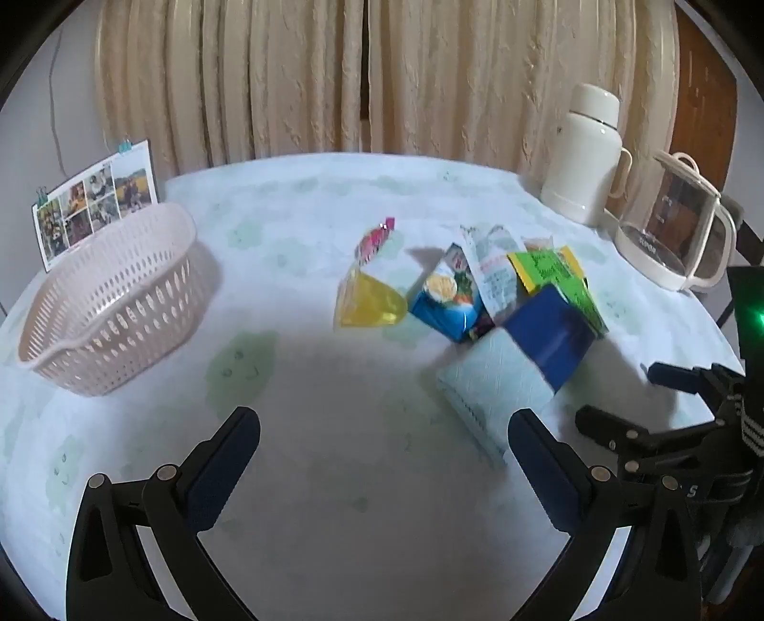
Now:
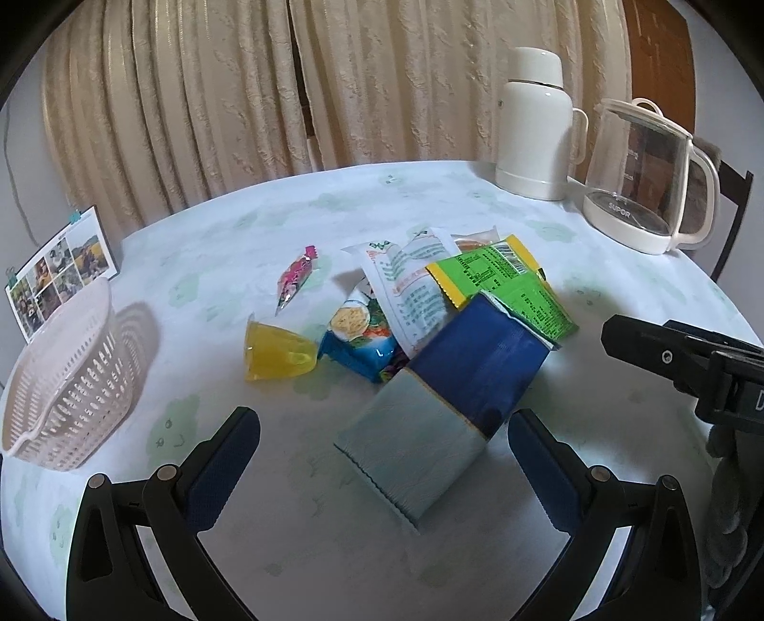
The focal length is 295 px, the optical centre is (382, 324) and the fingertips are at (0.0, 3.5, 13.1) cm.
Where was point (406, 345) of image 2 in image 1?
[490, 313]
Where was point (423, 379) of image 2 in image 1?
[514, 338]
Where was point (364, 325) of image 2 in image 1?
[453, 291]
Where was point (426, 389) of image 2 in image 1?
[516, 347]
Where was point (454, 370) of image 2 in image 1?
[535, 336]
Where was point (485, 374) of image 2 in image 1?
[555, 344]
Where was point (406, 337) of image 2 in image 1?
[488, 307]
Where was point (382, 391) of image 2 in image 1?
[482, 343]
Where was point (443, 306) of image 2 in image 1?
[515, 290]
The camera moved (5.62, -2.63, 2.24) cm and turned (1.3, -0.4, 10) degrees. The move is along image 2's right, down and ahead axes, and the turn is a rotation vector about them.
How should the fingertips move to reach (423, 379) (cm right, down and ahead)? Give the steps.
Same point in image 1: (514, 338)
Lens distortion: too large to triangulate
Depth by eye: about 13.0 cm
Right of the camera = (x - centre x) * depth / focal length = (423 - 382) * 13.0 / 295 = 1.8 cm
Down from the camera = (y - centre y) * depth / focal length = (379 - 324) * 13.0 / 295 = 2.4 cm
From the fingertips = (right, down, depth) - fingertips = (1.8, 2.4, 13.0) - (0.0, 3.5, 13.1) = (1.8, -1.1, -0.1) cm
Between the fingers? maybe
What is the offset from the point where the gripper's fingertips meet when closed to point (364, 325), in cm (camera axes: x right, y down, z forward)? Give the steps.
Same point in image 1: (453, 291)
Lens distortion: small
Without the rotation = (453, 291) rotated by (-1.3, 0.4, -10) degrees = (449, 286)
Disparity in x = 449 - 364 = 85 px
Pixels from centre = 449 - 382 = 67 px
Depth = (focal length * move right - pixels from centre * move ahead) / disparity = (295 * 5.62 - 67 * 2.24) / 85 = (1657.9 - 150.08) / 85 = 1507.82 / 85 = 17.7 cm
Right of the camera = (x - centre x) * depth / focal length = (364 - 382) * 17.7 / 295 = -1.1 cm
Down from the camera = (y - centre y) * depth / focal length = (325 - 324) * 17.7 / 295 = 0.1 cm
From the fingertips = (right, down, depth) - fingertips = (-1.1, 0.1, 17.7) - (0.0, 3.5, 13.1) = (-1.1, -3.4, 4.6) cm
Between the fingers? no
